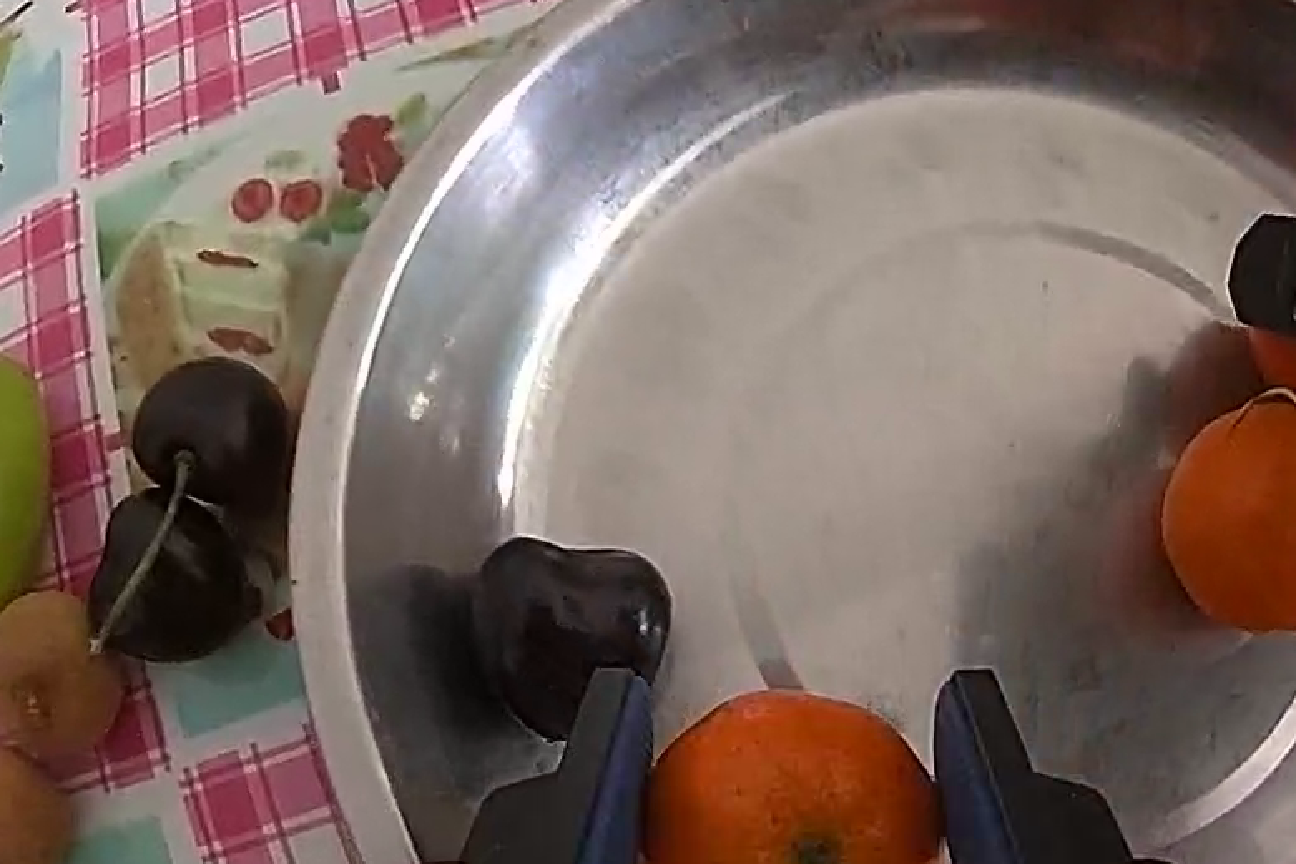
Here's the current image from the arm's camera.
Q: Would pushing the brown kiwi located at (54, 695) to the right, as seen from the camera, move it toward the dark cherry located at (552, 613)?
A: yes
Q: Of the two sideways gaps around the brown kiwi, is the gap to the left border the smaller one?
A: yes
